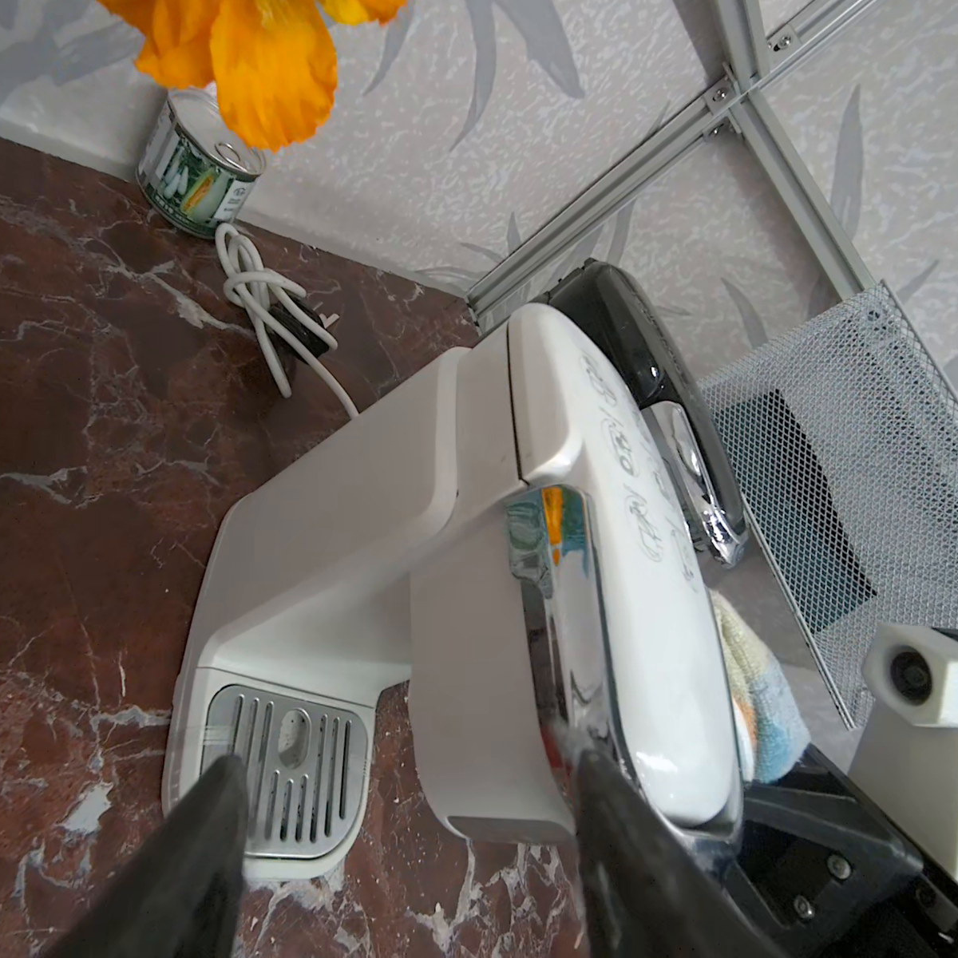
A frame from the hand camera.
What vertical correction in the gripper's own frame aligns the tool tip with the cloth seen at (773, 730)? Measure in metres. 0.091 down
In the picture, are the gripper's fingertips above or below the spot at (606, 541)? Below
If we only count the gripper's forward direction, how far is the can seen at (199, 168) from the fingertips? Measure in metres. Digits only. 0.370
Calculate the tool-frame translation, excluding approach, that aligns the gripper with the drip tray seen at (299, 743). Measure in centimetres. 6.2 left, 17.1 down
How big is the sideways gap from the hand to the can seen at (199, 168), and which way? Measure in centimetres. 15.0 left
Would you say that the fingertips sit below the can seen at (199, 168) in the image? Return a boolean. True
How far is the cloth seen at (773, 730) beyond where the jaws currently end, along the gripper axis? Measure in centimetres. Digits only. 8.4
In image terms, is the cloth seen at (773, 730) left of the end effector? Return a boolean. False
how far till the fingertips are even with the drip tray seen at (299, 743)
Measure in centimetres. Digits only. 14.2
